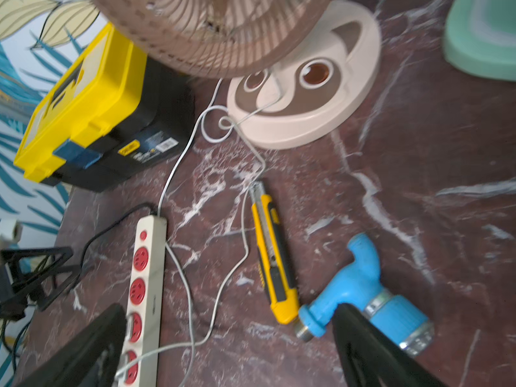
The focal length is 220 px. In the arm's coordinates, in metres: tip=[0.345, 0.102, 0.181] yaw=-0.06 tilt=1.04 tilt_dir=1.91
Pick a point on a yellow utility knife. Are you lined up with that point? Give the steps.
Yellow utility knife: at (275, 262)
Where the gripper would land, going straight down: (315, 310)
Error right in the picture ≈ -0.039 m
Error up in the picture ≈ 0.046 m
Picture right, in the arm's axes = (cos(yaw), sin(yaw)) = (cos(-0.06), sin(-0.06)) = (0.998, -0.060)
Picture up, in the arm's axes = (-sin(yaw), cos(yaw)) = (0.060, 0.998)
Move = error right * picture right + error up * picture up = -0.039 * (0.998, -0.060) + 0.046 * (0.060, 0.998) = (-0.036, 0.048) m
Goal = tip + move = (0.345, 0.102) + (-0.036, 0.048) = (0.309, 0.150) m
Distance to move = sqrt((-0.036)^2 + 0.048^2) = 0.060 m
Lined up (within 0.02 m)? 0.060 >= 0.02, so no
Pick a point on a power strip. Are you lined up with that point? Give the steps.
Power strip: at (142, 311)
Where the gripper would land, going straight down: (315, 310)
Error right in the picture ≈ -0.243 m
Error up in the picture ≈ -0.004 m
Picture right, in the arm's axes = (cos(yaw), sin(yaw)) = (cos(-0.06), sin(-0.06)) = (0.998, -0.060)
Picture up, in the arm's axes = (-sin(yaw), cos(yaw)) = (0.060, 0.998)
Move = error right * picture right + error up * picture up = -0.243 * (0.998, -0.060) + (-0.004) * (0.060, 0.998) = (-0.243, 0.011) m
Goal = tip + move = (0.345, 0.102) + (-0.243, 0.011) = (0.102, 0.113) m
Distance to move = sqrt((-0.243)^2 + 0.011^2) = 0.243 m
Lined up (within 0.02 m)? 0.243 >= 0.02, so no
